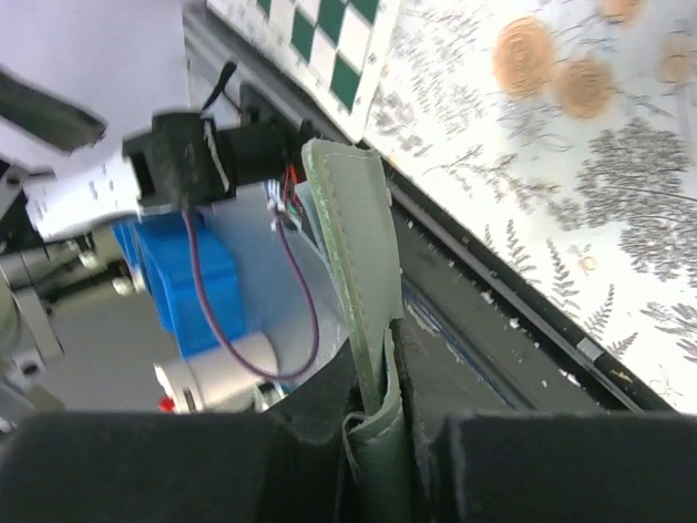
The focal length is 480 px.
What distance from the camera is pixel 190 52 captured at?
27.56 inches

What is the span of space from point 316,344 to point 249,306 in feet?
0.85

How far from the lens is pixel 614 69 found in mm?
212

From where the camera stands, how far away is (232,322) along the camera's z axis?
0.84m

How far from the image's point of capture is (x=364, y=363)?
97mm

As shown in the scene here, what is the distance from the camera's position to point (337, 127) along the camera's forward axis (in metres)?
0.43

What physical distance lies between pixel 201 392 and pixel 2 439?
23.8 centimetres

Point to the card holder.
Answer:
[356, 250]

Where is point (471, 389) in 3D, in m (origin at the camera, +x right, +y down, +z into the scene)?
(0.094, 0.098, 0.358)

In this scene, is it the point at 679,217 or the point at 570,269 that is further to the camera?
the point at 570,269

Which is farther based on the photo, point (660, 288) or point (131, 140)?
point (131, 140)

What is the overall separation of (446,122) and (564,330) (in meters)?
0.15

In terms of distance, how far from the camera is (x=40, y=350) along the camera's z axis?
0.84 metres

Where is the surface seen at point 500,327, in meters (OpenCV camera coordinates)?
(0.105, 0.046, 0.324)

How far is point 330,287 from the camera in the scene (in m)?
0.53

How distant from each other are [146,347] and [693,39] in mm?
2423

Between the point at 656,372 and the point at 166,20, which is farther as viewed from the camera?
the point at 166,20

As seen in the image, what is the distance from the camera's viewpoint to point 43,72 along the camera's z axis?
63.6 cm
